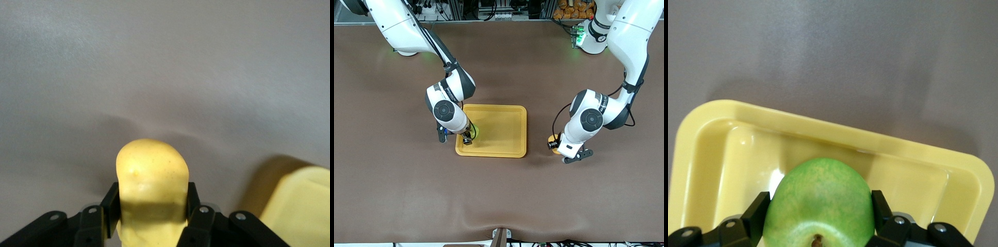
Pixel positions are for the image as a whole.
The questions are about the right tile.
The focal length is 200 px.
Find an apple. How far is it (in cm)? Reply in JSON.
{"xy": [820, 206], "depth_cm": 11.9}
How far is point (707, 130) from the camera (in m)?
0.144
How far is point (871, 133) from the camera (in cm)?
14.7
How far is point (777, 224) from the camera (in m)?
0.120
